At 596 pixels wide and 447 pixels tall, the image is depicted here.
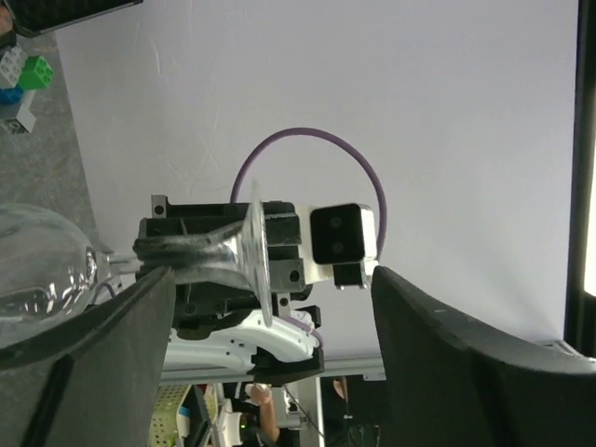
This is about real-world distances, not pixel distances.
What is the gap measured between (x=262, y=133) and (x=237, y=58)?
0.146m

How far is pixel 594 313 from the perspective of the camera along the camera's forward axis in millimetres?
2213

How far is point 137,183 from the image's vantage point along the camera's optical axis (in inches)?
31.44

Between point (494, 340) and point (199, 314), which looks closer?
point (494, 340)

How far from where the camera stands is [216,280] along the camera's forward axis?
0.198 m

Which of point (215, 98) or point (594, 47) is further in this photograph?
point (594, 47)

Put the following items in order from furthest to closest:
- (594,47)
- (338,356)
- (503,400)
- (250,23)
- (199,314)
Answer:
1. (594,47)
2. (338,356)
3. (250,23)
4. (199,314)
5. (503,400)

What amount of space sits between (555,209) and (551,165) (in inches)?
3.45

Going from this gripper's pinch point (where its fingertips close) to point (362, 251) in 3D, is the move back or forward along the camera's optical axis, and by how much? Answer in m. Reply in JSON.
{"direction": "forward", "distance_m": 0.131}

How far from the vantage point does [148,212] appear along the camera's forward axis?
0.812 meters

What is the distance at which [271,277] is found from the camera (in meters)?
0.247

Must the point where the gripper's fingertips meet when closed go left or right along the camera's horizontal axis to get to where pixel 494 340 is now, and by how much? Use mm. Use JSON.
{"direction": "right", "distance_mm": 48}

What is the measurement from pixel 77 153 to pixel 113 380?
0.766 metres

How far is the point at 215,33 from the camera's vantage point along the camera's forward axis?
73.9cm

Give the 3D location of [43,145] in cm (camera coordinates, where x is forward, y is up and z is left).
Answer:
(63.8, 12.7, 41.7)

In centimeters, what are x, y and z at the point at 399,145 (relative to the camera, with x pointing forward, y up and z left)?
(77.6, 14.8, -19.2)

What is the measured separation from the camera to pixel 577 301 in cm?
233.9

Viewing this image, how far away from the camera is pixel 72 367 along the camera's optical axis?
0.230 ft

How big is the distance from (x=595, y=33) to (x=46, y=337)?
279.7cm

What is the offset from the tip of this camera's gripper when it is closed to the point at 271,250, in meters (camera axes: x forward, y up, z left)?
(0.102, 0.003, 0.009)

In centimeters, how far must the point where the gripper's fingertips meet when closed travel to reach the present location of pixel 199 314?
12.0

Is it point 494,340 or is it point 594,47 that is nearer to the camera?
point 494,340

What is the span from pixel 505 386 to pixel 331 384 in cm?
102.8

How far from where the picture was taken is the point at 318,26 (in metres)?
0.735

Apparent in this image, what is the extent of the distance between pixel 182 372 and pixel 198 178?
16.58 inches

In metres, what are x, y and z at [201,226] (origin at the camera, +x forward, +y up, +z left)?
(0.244, -0.002, 0.059)

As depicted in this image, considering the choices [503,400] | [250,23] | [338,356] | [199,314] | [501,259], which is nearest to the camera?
[503,400]
